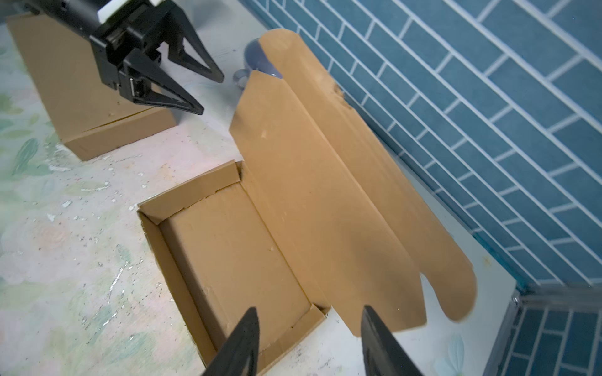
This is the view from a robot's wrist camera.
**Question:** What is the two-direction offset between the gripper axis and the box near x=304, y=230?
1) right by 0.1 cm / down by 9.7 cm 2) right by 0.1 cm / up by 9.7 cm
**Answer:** 1)

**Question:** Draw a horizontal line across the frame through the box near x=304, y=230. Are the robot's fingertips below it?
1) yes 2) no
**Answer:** 1)

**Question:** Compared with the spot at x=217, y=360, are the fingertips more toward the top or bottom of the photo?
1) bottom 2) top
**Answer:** 2)

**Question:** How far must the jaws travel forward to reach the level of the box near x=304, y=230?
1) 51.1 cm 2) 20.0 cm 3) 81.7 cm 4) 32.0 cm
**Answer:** 2)

